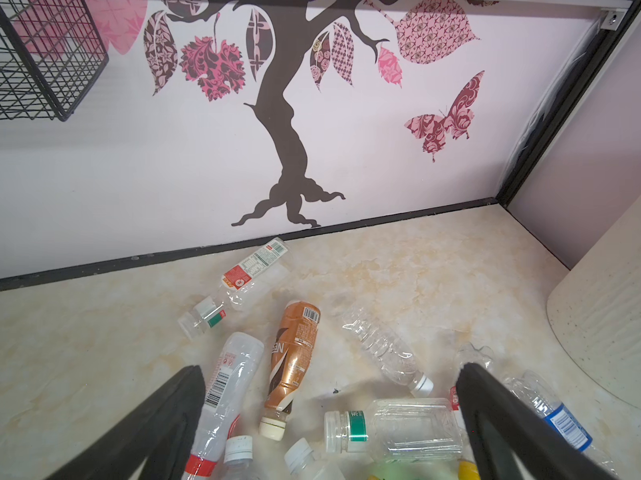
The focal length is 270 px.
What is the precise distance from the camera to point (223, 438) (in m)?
0.33

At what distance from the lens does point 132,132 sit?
0.41 metres

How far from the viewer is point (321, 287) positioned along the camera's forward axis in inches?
20.24

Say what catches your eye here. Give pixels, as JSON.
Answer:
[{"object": "clear square bottle", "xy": [396, 427]}]

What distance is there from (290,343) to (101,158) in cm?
39.2

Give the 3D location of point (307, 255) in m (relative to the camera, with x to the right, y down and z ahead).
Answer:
(-0.027, 0.028, 0.561)

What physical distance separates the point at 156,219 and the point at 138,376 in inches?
9.96

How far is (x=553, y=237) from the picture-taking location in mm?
658

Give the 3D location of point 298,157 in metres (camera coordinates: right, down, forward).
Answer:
(-0.042, -0.153, 0.522)

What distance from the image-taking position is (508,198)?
74.0cm

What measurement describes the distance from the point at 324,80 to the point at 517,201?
0.64 m

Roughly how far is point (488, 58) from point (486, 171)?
288 millimetres

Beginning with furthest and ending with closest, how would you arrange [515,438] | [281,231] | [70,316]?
[281,231] → [70,316] → [515,438]

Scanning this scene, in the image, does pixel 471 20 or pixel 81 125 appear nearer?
pixel 81 125

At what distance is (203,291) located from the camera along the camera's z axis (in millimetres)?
496

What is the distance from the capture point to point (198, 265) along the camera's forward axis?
53.0 cm

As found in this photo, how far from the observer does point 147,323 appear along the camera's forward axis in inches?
17.77

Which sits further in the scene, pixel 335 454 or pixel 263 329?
pixel 263 329
